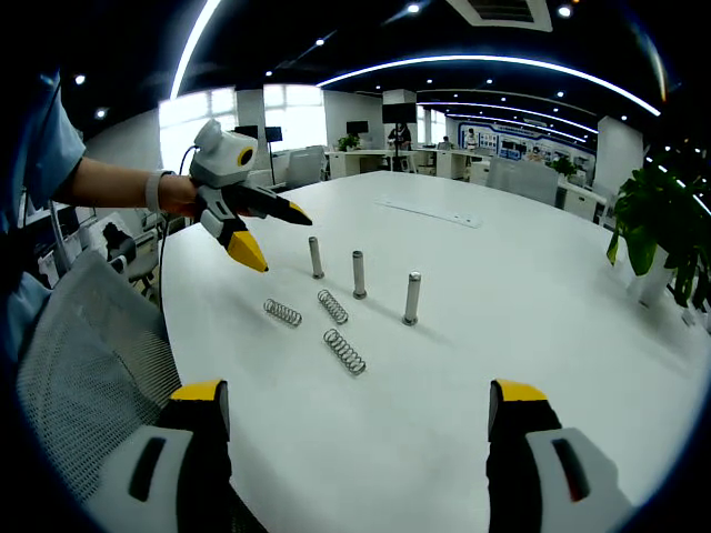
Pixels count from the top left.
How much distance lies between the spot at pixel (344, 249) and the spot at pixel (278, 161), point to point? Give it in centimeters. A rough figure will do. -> 482 cm
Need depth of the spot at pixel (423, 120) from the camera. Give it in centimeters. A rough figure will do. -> 574 cm
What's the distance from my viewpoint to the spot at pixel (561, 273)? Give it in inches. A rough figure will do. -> 12 in
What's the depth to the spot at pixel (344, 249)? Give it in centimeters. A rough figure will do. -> 41 cm
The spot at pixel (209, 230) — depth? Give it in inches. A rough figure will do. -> 8 in
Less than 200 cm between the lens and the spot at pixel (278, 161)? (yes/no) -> No
